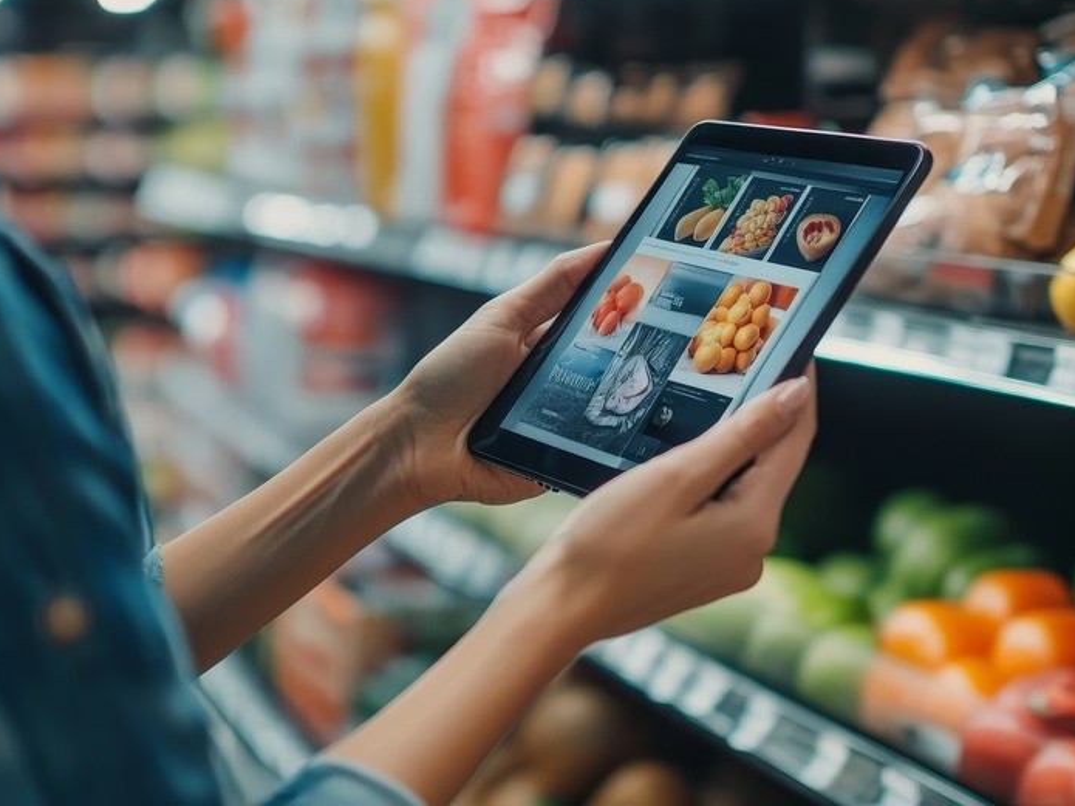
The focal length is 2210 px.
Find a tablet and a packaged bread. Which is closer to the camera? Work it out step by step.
Tablet: pixel (699, 299), depth ≈ 108.7 cm
Packaged bread: pixel (1015, 170), depth ≈ 132.2 cm
Compare the depths: 108.7 < 132.2
Answer: tablet
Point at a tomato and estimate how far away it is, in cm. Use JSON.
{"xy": [1049, 641], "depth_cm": 133.2}
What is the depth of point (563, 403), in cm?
109.0
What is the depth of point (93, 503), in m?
0.81
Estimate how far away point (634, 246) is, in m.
1.14
